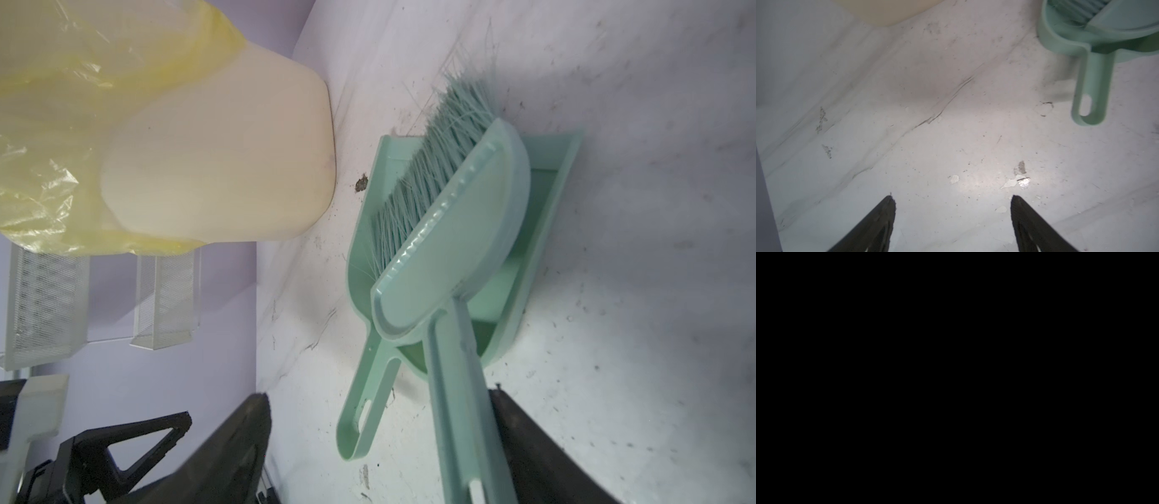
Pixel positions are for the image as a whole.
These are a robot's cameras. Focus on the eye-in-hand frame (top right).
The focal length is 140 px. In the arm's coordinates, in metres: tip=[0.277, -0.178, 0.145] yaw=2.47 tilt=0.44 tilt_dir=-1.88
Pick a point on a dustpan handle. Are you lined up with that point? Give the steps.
Dustpan handle: at (1092, 87)
Where the gripper would land: (965, 154)
Gap right in the image ~ 0.145 m
Gap up in the image ~ 0.086 m
Image right, in the arm's axes = (cos(yaw), sin(yaw)) = (cos(2.47), sin(2.47)) = (-0.783, 0.622)
Image up, in the arm's axes = (-sin(yaw), cos(yaw)) = (-0.622, -0.783)
Move = gap right * image right + gap up * image up = 0.145 * (-0.783, 0.622) + 0.086 * (-0.622, -0.783) = (-0.167, 0.023) m
Goal = tip + move = (0.277, -0.178) + (-0.167, 0.023) = (0.110, -0.155) m
Length of the move = sqrt((-0.167)**2 + 0.023**2) = 0.169 m
Lined up (within 0.02 m)? 0.169 >= 0.02, so no
